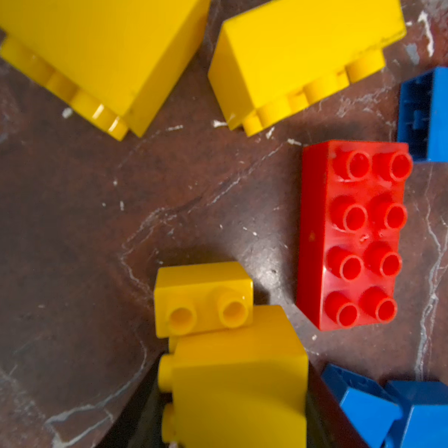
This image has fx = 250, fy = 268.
So how far away from us is the small yellow lego at pixel 203,299 in this picture? No need to be exact. 8 centimetres
What's the real length of the long red lego at pixel 351,232, longest dimension? No need to be exact. 6 centimetres
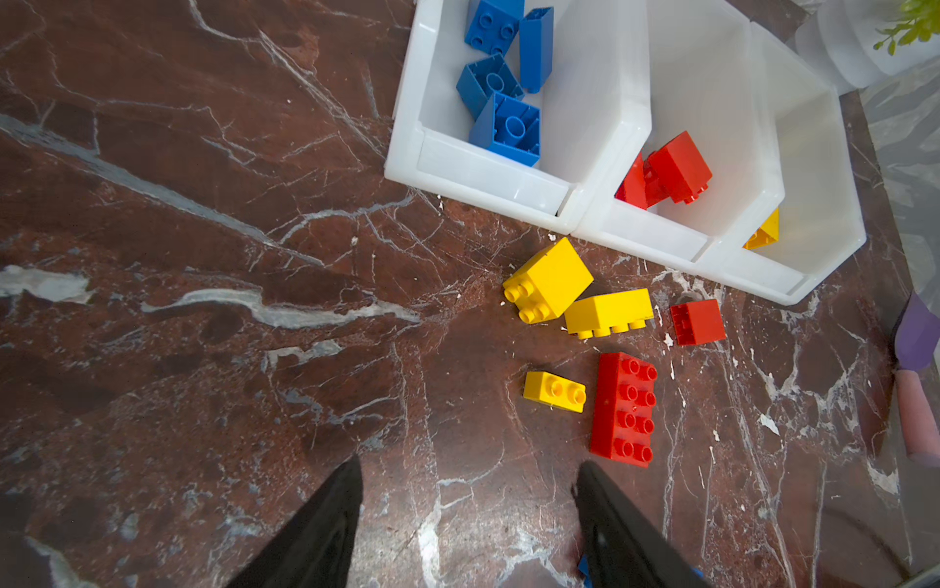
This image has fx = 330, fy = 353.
So how far away from us is the marble table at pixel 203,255 in this picture? No need to be exact. 16 centimetres
